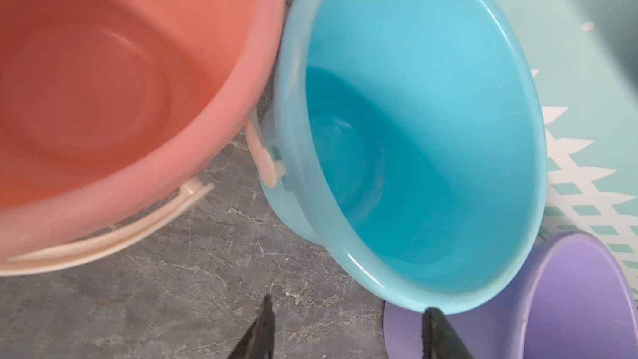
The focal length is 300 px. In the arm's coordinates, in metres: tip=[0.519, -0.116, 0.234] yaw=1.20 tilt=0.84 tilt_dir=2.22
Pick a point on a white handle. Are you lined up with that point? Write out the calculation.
White handle: at (271, 168)
Where the gripper would land if it went straight down: (344, 333)
Gap right in the image ≈ -0.012 m
Gap up in the image ≈ 0.059 m
Image right, in the arm's axes = (cos(yaw), sin(yaw)) = (cos(1.20), sin(1.20)) = (0.362, 0.932)
Image up, in the arm's axes = (-sin(yaw), cos(yaw)) = (-0.932, 0.362)
Move = gap right × image right + gap up × image up = -0.012 × (0.362, 0.932) + 0.059 × (-0.932, 0.362) = (-0.059, 0.010) m
New position = tip + move = (0.519, -0.116) + (-0.059, 0.010) = (0.460, -0.106) m
Distance to move = √((-0.059)² + 0.010²) = 0.060 m
Lined up (within 0.02 m)? 0.060 ≥ 0.02, so no
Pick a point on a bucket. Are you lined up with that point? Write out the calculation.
Bucket: at (365, 128)
Where the gripper would land if it went straight down: (344, 333)
Gap right in the image ≈ 0.148 m
Gap up in the image ≈ 0.153 m
Image right, in the arm's axes = (cos(yaw), sin(yaw)) = (cos(1.20), sin(1.20)) = (0.362, 0.932)
Image up, in the arm's axes = (-sin(yaw), cos(yaw)) = (-0.932, 0.362)
Move = gap right × image right + gap up × image up = 0.148 × (0.362, 0.932) + 0.153 × (-0.932, 0.362) = (-0.089, 0.193) m
New position = tip + move = (0.519, -0.116) + (-0.089, 0.193) = (0.430, 0.077) m
Distance to move = √((-0.089)² + 0.193²) = 0.213 m
Lined up (within 0.02 m)? 0.213 ≥ 0.02, so no
